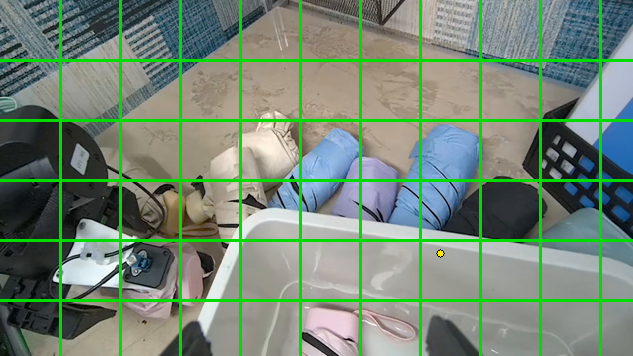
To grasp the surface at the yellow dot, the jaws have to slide right.
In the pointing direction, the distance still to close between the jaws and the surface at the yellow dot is 13.3cm.
